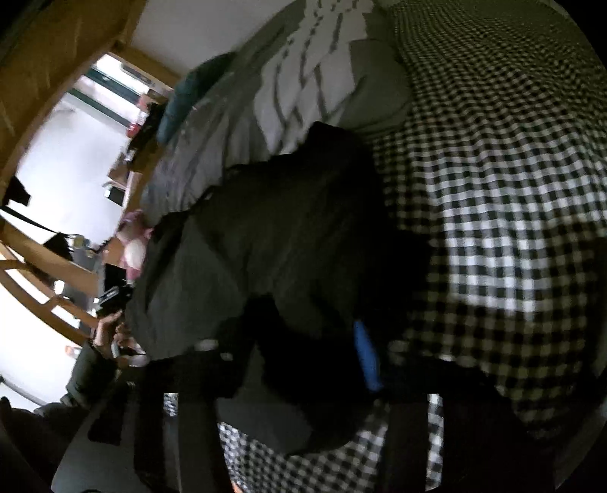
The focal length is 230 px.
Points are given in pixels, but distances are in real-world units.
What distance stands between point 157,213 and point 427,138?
0.936 metres

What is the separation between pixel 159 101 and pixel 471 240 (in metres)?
1.764

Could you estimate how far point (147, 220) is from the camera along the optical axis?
0.855 m

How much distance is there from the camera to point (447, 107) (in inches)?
8.40

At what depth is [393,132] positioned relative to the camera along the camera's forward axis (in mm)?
267

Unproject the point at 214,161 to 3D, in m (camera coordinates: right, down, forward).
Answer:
(-0.208, -0.197, 0.482)

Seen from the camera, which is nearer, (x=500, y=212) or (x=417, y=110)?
(x=500, y=212)

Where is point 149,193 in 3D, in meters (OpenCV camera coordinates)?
(-0.680, -0.238, 0.841)

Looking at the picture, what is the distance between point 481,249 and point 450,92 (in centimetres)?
21.9

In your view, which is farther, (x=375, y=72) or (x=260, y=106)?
(x=260, y=106)

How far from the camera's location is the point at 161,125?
0.841 meters

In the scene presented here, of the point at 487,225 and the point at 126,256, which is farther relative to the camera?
the point at 126,256

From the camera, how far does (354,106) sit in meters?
0.268

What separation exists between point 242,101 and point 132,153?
108.8 cm

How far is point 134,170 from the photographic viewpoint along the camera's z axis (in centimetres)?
96.3

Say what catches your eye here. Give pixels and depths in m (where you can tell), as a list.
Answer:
- striped pillow (303, 83): 0.284 m
- checked cover (511, 189)

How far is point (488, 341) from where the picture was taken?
0.423 feet

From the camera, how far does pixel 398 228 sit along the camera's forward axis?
212mm
